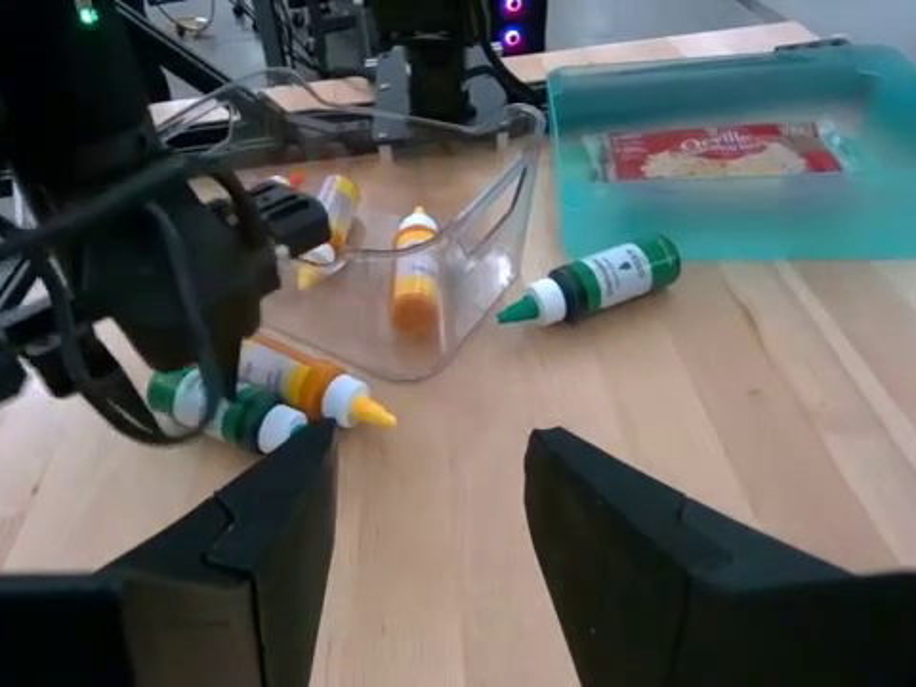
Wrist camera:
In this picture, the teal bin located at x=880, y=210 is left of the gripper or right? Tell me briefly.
Right!
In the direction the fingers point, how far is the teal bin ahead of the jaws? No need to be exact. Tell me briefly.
Approximately 28 cm.
